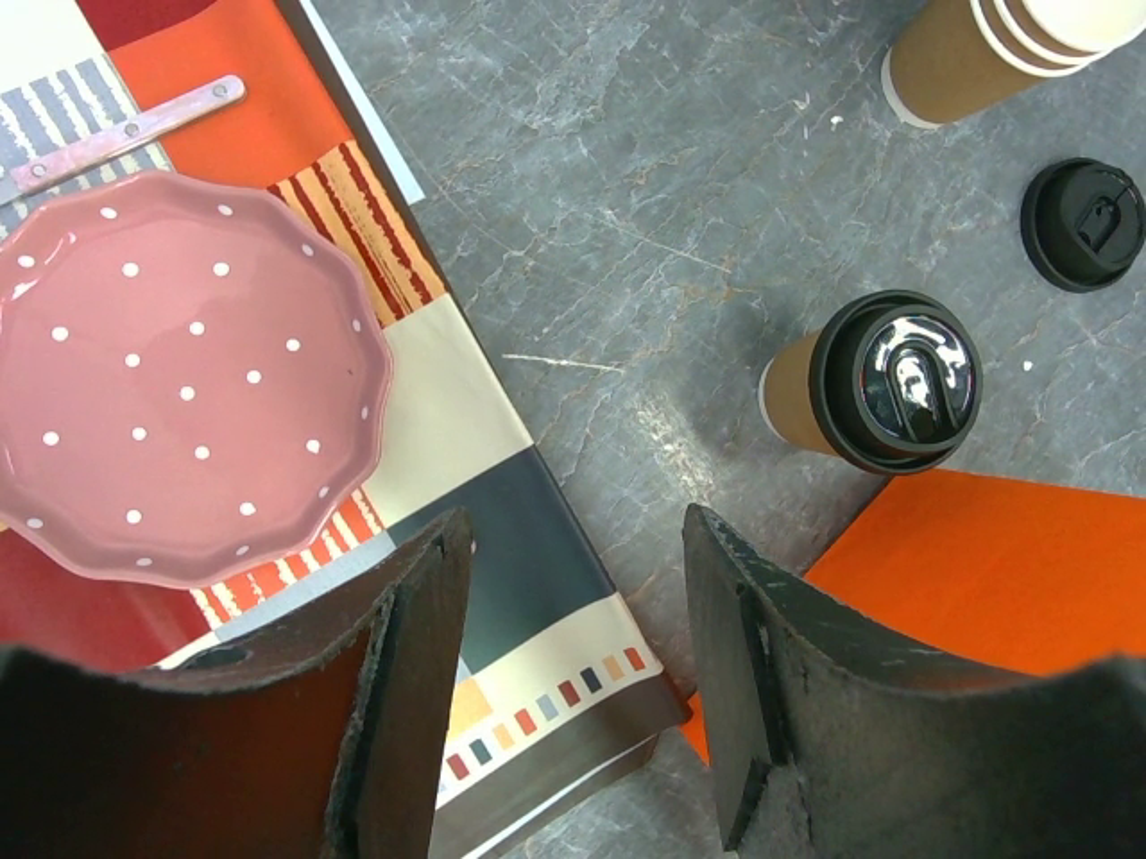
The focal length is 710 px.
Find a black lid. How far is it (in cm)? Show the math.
Position in the image: (1084, 215)
Endpoints: (1083, 160), (1083, 290)
Size in the image = 290 − 160 = 130 px
Actual size ≈ 8.4 cm
Depth = focal length × actual size / size in the image = 710 × 8.4 / 130 = 45.9 cm
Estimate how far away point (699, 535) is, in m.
0.134
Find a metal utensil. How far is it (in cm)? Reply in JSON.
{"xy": [172, 115], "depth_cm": 34.8}
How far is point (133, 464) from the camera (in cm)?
33.6
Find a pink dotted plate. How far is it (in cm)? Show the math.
Position in the image: (197, 357)
Endpoints: (196, 181), (196, 586)
Size in the image = 586 − 181 = 405 px
Actual size ≈ 19.5 cm
Depth = focal length × actual size / size in the image = 710 × 19.5 / 405 = 34.2 cm
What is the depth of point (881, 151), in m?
0.439
